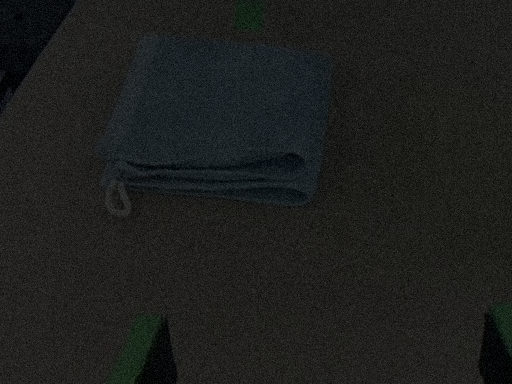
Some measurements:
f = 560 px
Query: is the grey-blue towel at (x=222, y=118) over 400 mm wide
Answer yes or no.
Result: No
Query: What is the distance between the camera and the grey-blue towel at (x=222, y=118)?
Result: ~480 mm
